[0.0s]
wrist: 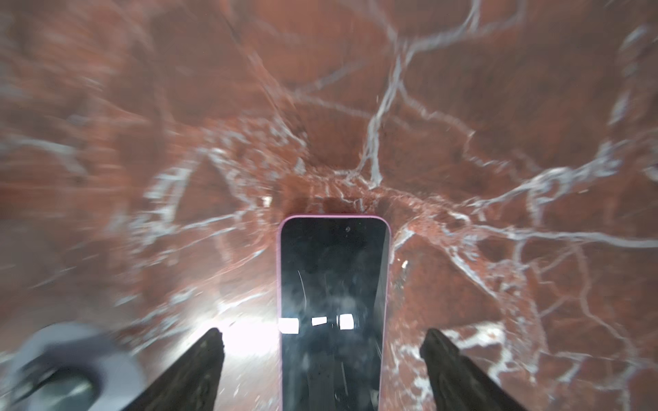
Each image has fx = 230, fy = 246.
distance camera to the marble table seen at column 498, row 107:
15.1 cm
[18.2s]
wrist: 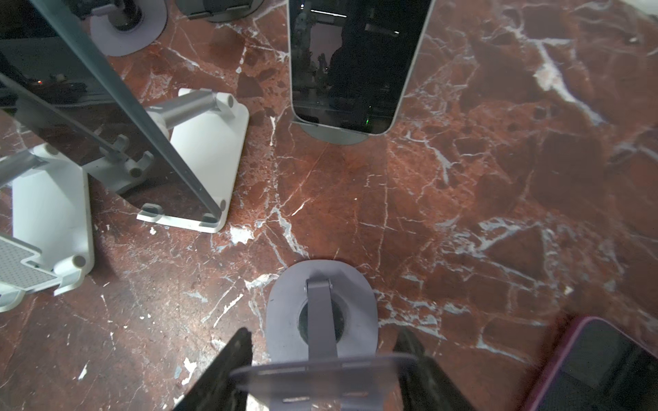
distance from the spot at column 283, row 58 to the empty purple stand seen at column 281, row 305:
21.1 cm
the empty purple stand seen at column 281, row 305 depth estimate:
17.6 cm
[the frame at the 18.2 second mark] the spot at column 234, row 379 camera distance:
6.6 cm
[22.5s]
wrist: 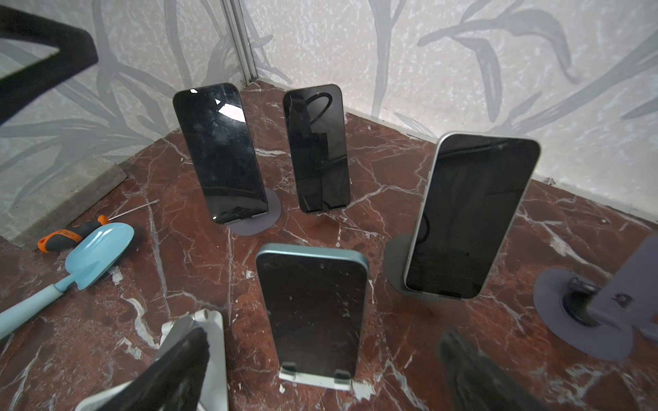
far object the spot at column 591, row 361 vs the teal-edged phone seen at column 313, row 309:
the spot at column 591, row 361
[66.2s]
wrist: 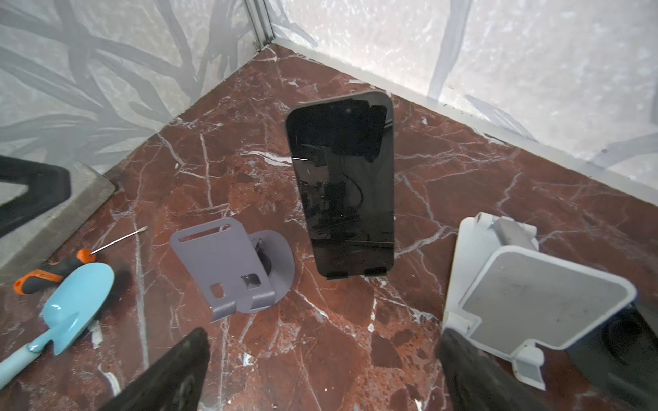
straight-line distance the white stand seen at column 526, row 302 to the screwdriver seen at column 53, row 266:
48.0 cm
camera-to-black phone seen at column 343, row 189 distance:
17.4 cm
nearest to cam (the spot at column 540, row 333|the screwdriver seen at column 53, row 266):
the spot at column 540, row 333
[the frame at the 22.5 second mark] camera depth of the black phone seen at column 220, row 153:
27.1 cm
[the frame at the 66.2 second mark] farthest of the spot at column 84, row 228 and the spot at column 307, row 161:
the spot at column 84, row 228
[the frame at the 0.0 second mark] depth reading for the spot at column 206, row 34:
13.4 cm
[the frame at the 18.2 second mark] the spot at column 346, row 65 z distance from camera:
13.4 cm
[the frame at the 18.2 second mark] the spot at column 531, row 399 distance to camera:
15.5 cm
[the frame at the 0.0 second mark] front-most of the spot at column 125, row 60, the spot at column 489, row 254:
the spot at column 125, row 60
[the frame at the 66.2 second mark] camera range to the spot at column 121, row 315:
26.2 cm
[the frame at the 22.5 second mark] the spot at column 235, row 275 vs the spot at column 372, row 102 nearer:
the spot at column 235, row 275
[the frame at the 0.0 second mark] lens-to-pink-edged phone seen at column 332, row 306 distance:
15.4 cm
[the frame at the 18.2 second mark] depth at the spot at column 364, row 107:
15.1 cm
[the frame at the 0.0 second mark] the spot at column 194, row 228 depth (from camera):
14.9 cm
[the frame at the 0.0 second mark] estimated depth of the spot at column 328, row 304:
15.4 cm
